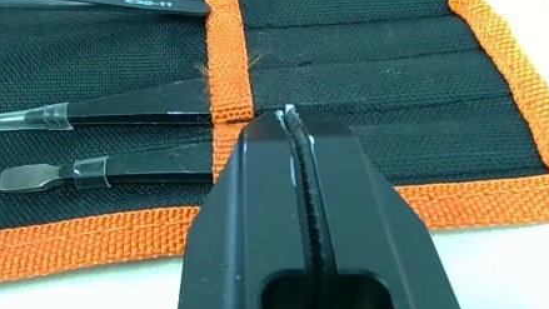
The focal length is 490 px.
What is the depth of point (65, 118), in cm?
11.9
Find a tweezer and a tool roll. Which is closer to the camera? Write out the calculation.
Tweezer: pixel (184, 163), depth: about 10.9 cm
Tool roll: pixel (352, 13), depth: about 14.0 cm
Comparison: 10.9 < 14.0
Closer: tweezer
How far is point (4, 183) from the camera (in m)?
0.111
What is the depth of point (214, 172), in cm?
10.7
